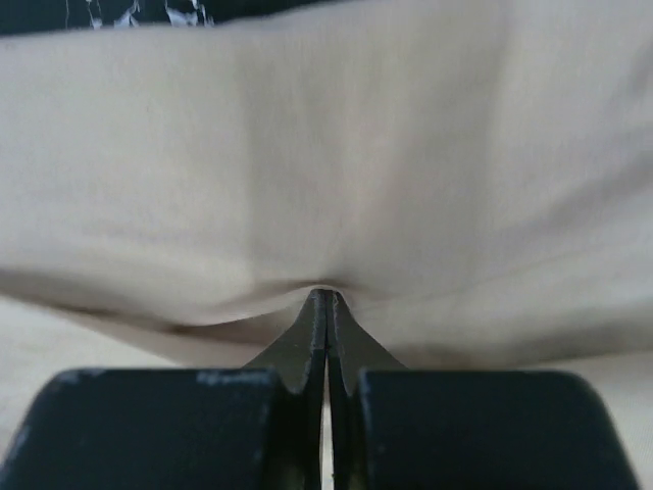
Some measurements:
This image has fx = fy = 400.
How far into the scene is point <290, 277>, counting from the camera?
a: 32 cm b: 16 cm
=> b
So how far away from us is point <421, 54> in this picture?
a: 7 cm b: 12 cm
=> b
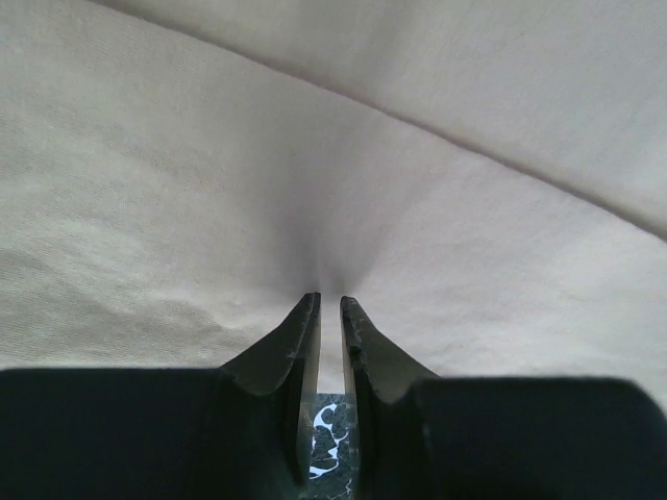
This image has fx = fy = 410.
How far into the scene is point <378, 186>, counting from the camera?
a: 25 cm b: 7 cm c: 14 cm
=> c
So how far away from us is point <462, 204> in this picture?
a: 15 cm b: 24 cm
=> a
